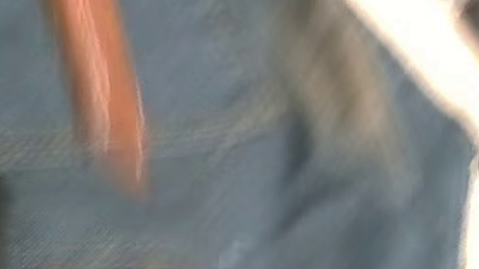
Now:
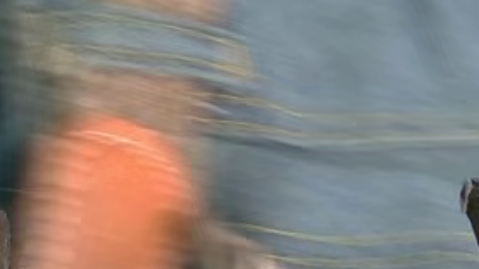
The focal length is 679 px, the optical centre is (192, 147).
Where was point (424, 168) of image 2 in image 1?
[51, 188]
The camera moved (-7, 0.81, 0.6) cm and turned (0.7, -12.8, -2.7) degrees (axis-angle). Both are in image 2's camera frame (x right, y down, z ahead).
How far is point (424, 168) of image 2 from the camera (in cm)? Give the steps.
Match in image 1: (51, 188)
Lens distortion: small
Without the rotation = (51, 188) rotated by (-0.7, 12.8, 2.7) degrees = (203, 192)
Disparity in x = 203 - 424 = -221 px
Pixels from centre = 203 - 192 = 11 px
Depth = (focal length * move right - pixels from centre * move ahead) / disparity = (679 * (-7) - 11 * 0.6) / (-221) = (-4753 - 6.6) / (-221) = -4759.6 / (-221) = 21.5 cm
